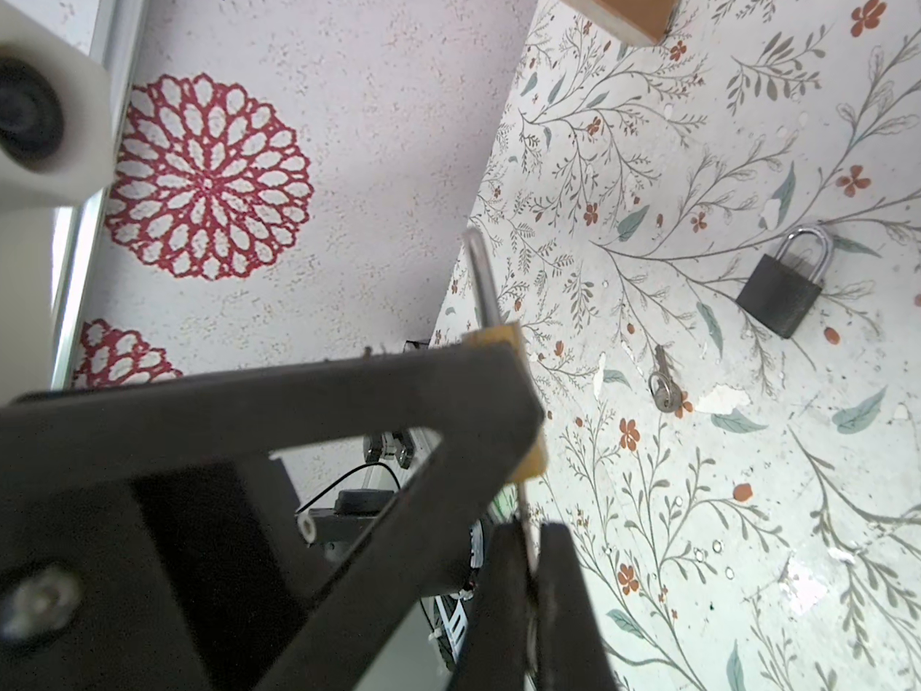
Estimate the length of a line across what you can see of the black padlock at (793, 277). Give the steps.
Actual size ≈ 3.1 cm
Edges: (763, 257), (819, 294)
Apparent size = sqrt((819 - 763)^2 + (294 - 257)^2) = 67 px
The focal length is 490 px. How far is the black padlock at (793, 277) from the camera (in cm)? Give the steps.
Depth = focal length * actual size / apparent size = 490 * 3.1 / 67 = 22.7 cm
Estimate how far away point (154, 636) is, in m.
0.07
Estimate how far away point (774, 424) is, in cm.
23.8
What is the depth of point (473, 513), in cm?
7.2
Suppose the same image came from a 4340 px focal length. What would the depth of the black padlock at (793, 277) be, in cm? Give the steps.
Depth = focal length * actual size / apparent size = 4340 * 3.1 / 67 = 200.8 cm
